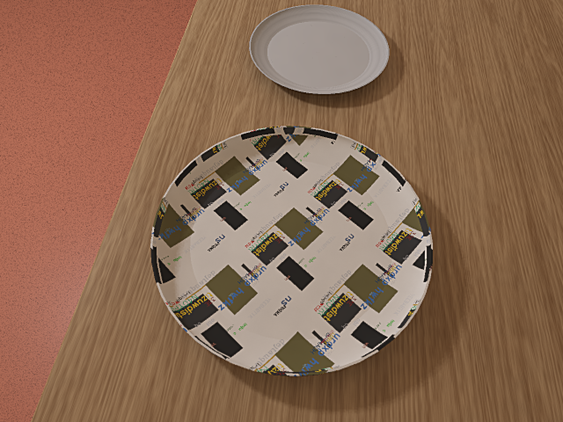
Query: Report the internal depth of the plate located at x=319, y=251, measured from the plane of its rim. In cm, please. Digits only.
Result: 1.9
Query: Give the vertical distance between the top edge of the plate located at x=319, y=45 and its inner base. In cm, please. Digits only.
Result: 1.0
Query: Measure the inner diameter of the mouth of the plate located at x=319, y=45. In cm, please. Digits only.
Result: 17.2
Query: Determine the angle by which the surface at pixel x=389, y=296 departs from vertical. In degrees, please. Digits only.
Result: 75
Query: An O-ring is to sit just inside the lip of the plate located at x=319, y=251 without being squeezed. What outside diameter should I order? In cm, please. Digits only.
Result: 24.5
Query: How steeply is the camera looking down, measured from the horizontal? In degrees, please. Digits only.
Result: 58
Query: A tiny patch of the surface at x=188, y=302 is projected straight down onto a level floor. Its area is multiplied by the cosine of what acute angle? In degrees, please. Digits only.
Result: 20
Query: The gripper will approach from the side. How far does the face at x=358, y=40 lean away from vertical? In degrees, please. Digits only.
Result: 88
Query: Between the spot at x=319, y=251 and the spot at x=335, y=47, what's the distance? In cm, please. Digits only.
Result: 29.4
